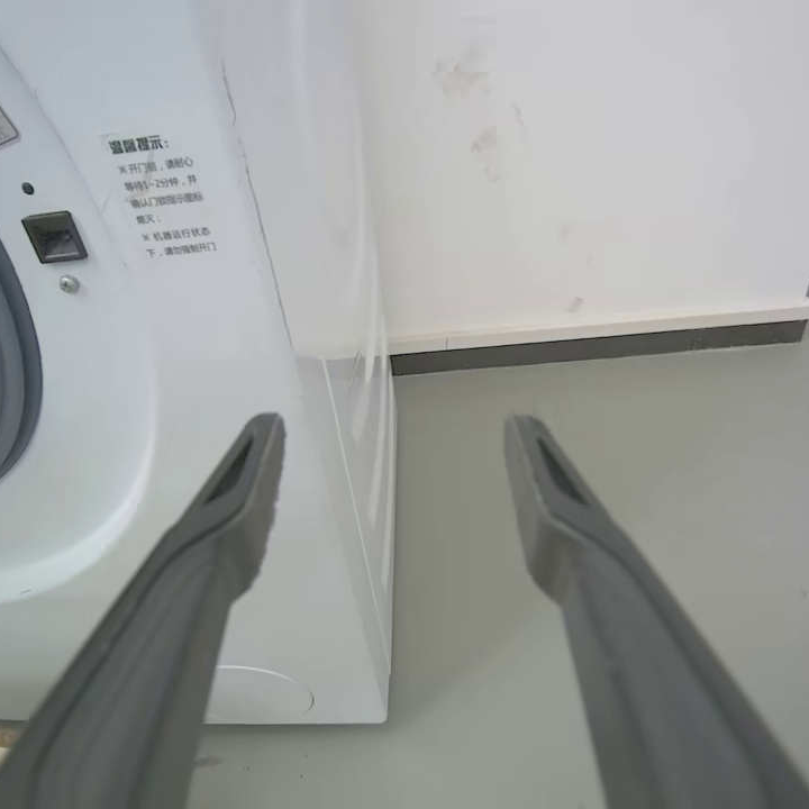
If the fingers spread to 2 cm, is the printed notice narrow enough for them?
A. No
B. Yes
A.
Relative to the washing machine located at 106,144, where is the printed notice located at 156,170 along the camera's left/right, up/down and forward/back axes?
1.8 cm to the right, then 0.8 cm down, then 0.5 cm forward
